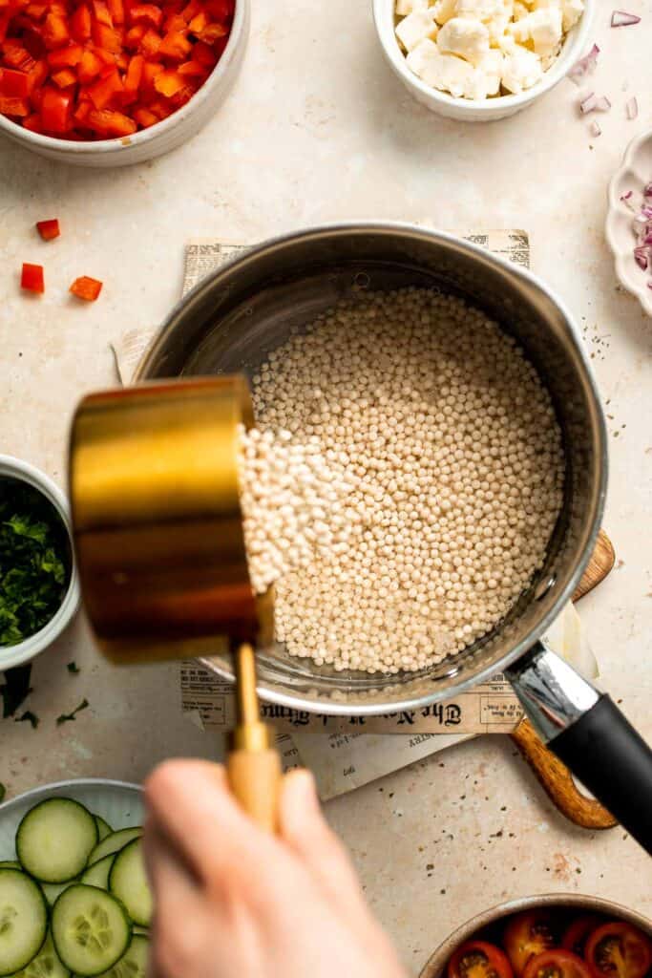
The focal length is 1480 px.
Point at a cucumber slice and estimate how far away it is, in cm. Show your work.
Position in the image: (55, 840)
Opposite edges: (35, 877), (78, 802)
Apparent span = sqrt((78 - 35)^2 + (877 - 802)^2) = 86 px
Physical span: about 3.5 cm
Depth = focal length * physical span / apparent span = 1480 * 3.5 / 86 = 60.2 cm
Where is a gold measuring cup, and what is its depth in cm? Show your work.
Position in the image: (175, 543)
Opposite edges: (132, 388), (257, 821)
Apparent span = sqrt((257 - 132)^2 + (821 - 388)^2) = 451 px
Physical span: about 13.6 cm
Depth = focal length * physical span / apparent span = 1480 * 13.6 / 451 = 44.6 cm
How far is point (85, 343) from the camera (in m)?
0.650
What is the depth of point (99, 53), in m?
0.627
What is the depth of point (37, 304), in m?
0.653
